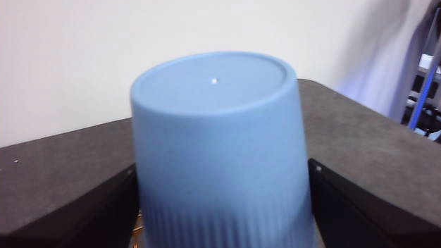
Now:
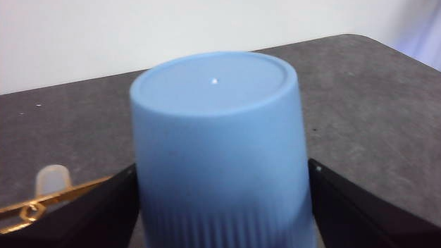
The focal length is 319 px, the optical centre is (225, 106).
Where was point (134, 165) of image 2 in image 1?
on the gripper
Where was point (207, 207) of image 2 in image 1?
moved
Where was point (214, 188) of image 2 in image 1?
moved
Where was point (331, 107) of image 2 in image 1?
hidden
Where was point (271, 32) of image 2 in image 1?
hidden
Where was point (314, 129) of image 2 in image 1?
hidden
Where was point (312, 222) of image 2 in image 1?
on the gripper
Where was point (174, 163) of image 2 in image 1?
moved
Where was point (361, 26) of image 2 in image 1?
[307, 73]
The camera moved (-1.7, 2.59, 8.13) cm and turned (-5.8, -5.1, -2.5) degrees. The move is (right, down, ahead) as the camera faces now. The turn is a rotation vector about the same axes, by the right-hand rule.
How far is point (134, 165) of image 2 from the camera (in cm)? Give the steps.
In image 1: it moves with the camera, so can't triangulate
Depth ≈ 12.6 cm
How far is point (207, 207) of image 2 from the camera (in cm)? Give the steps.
In image 1: it moved, so can't triangulate
Depth ≈ 9.2 cm
